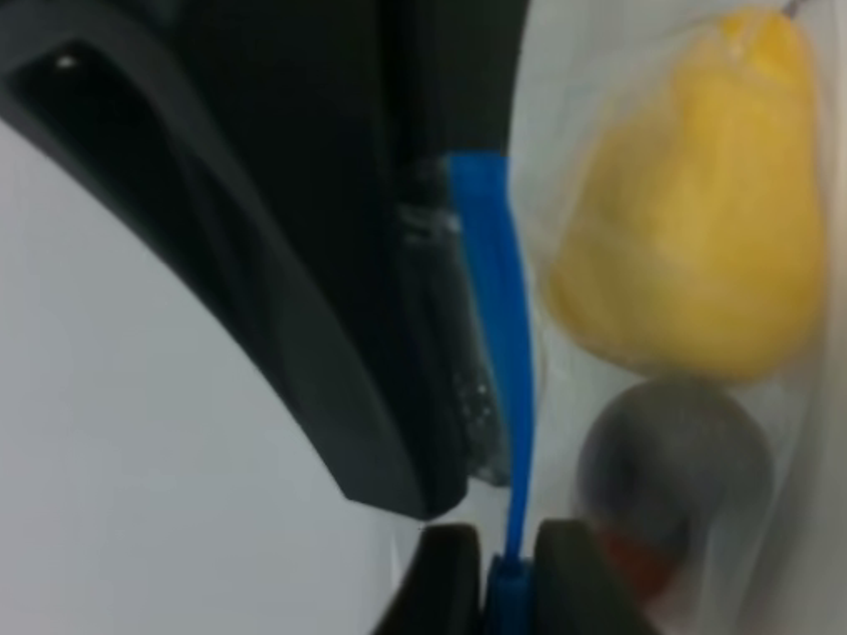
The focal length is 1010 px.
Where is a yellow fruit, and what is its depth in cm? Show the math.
Position in the image: (686, 267)
Opposite edges: (675, 366), (714, 29)
Span in the image = √((714 − 675)² + (366 − 29)²) = 339 px
True span ≈ 7.5 cm
Depth = focal length × true span / span in the image = 1010 × 7.5 / 339 = 22.3 cm
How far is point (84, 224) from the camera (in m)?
0.457
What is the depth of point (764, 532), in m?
0.293
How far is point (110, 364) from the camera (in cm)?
46.7
